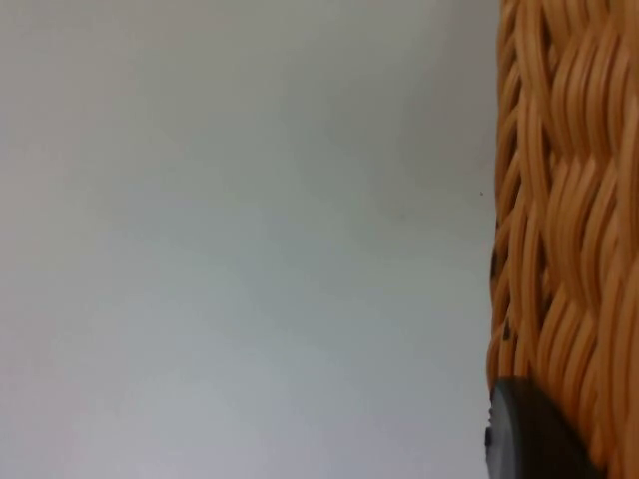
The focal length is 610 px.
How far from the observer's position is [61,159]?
24.4 centimetres

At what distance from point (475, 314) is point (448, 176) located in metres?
0.079

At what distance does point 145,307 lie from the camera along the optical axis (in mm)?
263

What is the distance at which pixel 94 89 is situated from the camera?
0.810 feet

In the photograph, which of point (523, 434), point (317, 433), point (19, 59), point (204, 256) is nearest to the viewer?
point (523, 434)

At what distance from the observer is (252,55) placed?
27.4 centimetres

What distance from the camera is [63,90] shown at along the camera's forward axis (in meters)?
0.242

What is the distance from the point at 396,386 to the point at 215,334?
4.09 inches

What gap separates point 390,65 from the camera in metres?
0.304

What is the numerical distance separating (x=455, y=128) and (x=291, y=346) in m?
0.143

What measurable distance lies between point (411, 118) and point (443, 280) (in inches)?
3.45

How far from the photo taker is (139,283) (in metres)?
0.261

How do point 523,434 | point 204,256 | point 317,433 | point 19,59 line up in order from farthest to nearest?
1. point 317,433
2. point 204,256
3. point 19,59
4. point 523,434

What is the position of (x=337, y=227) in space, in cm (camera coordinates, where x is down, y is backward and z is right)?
(-1.2, -29.9, 0.7)

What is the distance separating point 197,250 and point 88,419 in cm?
8.3

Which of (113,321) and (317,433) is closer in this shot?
(113,321)

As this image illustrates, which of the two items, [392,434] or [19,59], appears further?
[392,434]

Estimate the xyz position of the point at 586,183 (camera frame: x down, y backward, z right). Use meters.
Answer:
(-0.011, -0.102, 0.043)

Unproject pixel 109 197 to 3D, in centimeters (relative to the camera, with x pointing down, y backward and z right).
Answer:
(-2.2, -25.3, -8.8)

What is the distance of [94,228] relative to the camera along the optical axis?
25.1cm

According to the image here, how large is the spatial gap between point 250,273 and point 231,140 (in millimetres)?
61

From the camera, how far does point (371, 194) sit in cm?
30.6

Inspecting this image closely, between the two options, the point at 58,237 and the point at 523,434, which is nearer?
the point at 523,434
